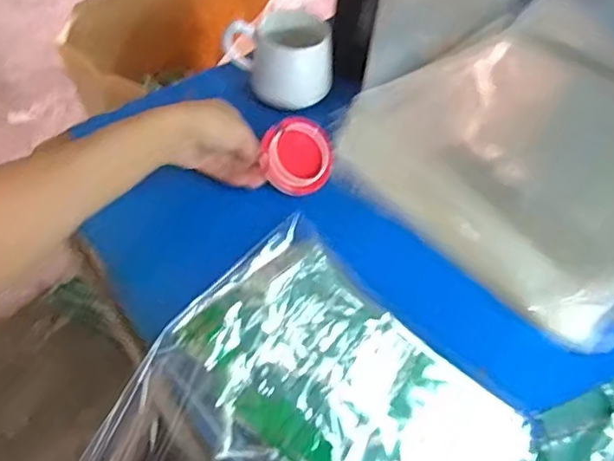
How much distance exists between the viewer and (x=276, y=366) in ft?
1.538

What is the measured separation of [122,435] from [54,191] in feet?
0.651

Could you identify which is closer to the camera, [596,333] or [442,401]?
[442,401]

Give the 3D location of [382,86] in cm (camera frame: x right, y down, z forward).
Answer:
(8.9, -17.1, 64.7)

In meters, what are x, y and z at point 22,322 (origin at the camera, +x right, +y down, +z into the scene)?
(-0.646, 0.207, 1.284)

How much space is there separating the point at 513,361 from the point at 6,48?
73.10 inches

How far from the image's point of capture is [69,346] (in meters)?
1.259

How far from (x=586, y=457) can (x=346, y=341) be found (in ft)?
0.670

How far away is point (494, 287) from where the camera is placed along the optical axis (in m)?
0.540

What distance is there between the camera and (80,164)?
1.369ft

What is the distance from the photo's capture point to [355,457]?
443 millimetres

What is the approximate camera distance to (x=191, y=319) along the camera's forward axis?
498 mm

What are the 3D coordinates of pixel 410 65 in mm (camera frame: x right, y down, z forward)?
(128, -204, 674)

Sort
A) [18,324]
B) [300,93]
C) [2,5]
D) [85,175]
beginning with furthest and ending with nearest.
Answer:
[2,5], [18,324], [300,93], [85,175]

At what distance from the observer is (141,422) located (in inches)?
17.94

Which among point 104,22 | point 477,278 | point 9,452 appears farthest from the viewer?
point 9,452

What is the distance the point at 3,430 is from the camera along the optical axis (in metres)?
1.178

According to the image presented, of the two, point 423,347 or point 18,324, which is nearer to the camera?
point 423,347

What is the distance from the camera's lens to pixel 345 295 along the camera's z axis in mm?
500

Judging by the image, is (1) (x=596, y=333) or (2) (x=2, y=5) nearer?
(1) (x=596, y=333)

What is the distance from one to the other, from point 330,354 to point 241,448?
10.0 cm

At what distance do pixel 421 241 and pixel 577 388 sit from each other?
18.4 centimetres

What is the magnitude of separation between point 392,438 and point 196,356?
0.559 ft
